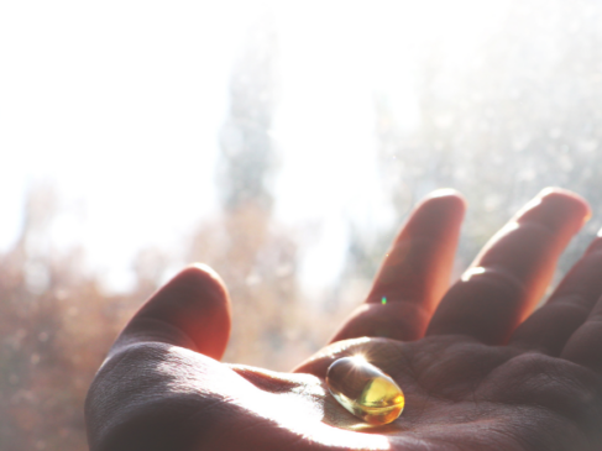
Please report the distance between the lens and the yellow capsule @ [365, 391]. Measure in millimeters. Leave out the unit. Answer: 163
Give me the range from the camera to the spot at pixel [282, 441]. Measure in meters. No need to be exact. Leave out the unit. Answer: 0.13
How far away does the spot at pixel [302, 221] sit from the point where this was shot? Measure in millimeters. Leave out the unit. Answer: 244
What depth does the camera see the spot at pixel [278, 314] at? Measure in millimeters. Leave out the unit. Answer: 236
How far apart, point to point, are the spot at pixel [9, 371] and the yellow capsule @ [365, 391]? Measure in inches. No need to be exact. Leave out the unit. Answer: 5
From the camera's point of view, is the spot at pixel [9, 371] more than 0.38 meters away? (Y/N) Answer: N
